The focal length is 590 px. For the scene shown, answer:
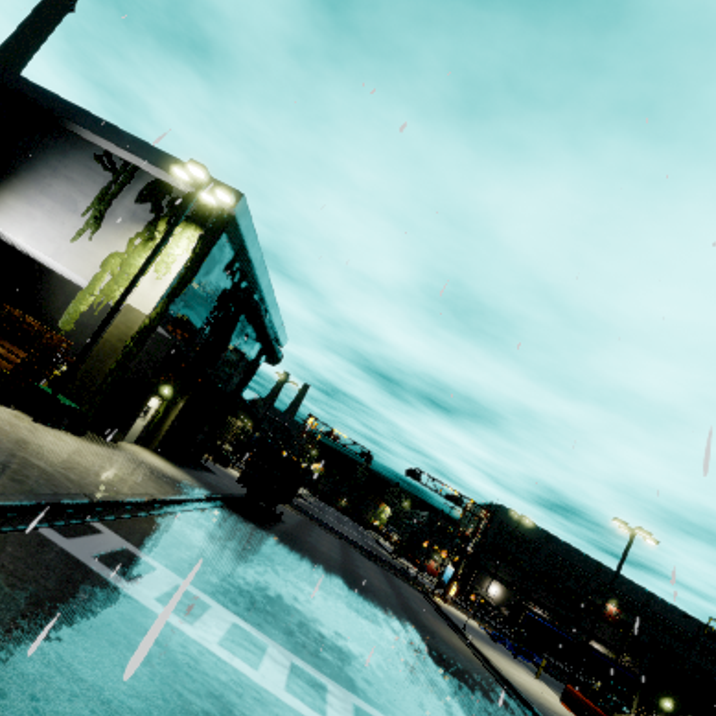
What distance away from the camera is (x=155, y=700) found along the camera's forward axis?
7334mm

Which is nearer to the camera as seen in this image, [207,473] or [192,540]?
[192,540]

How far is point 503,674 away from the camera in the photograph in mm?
28774

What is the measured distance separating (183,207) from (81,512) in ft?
36.8

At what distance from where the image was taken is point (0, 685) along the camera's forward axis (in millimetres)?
5711

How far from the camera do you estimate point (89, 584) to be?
9.42 meters

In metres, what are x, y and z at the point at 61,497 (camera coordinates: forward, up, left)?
(11.92, -2.89, 6.21)

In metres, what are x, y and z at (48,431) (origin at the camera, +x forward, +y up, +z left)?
(18.04, -2.32, 9.88)

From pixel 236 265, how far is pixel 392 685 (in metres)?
19.3

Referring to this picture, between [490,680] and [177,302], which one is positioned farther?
[490,680]

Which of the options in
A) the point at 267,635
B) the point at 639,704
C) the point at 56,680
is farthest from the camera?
the point at 639,704

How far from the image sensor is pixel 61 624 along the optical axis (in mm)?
7613

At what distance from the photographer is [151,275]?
21248 mm

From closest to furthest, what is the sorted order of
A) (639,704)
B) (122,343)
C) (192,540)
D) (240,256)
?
(192,540) < (122,343) < (240,256) < (639,704)

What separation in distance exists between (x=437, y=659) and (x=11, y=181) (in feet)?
82.5

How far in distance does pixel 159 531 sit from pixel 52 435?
5179mm

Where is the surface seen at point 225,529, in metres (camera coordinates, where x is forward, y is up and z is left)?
(22.55, -6.51, 5.20)

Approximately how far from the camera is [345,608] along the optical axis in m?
21.9

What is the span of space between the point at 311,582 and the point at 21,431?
12.3m

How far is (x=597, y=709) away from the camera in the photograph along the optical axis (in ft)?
94.6

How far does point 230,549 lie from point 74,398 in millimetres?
7604

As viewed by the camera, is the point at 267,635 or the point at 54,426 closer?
the point at 267,635

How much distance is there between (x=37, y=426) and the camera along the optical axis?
17.8m
